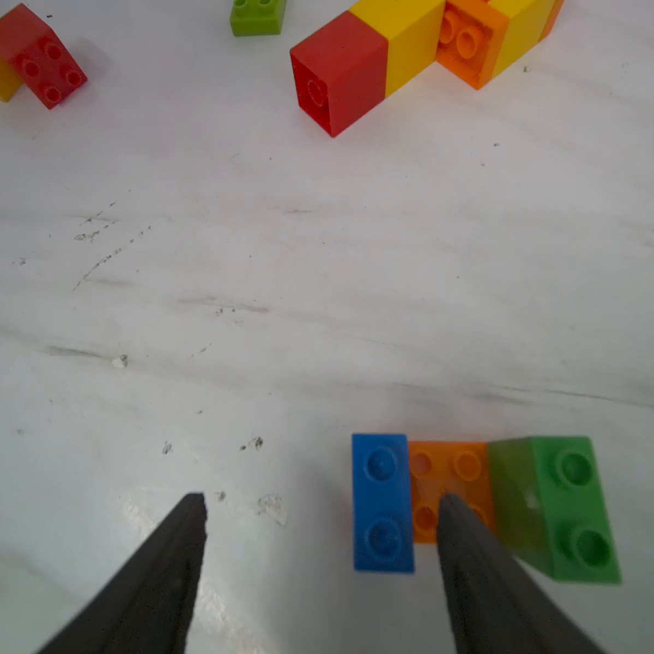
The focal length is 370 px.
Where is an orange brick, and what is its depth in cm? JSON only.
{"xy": [471, 23], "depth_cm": 18.6}
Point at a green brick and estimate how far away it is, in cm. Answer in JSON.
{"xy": [551, 516], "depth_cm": 8.9}
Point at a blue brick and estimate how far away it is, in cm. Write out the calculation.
Pixel: (381, 480)
Edge pixels: (353, 503), (410, 502)
Apparent size = sqrt((410 - 353)^2 + (503 - 502)^2) = 57 px
Actual size ≈ 1.5 cm
Distance from the camera = focal length * actual size / apparent size = 370 * 1.5 / 57 = 9.7 cm
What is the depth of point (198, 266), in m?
0.18
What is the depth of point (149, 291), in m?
0.18
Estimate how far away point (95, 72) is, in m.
0.24
